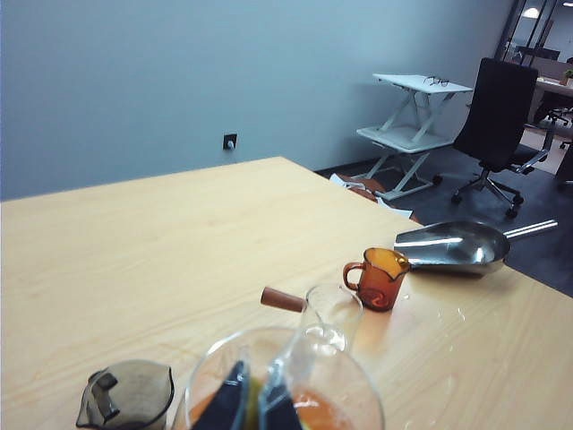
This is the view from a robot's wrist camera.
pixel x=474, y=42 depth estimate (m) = 3.61
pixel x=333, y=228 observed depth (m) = 0.68
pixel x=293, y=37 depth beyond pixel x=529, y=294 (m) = 1.62
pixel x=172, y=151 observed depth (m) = 2.02
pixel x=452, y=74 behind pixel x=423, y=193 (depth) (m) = 0.63
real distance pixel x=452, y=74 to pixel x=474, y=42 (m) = 0.36
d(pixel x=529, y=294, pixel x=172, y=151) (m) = 1.76
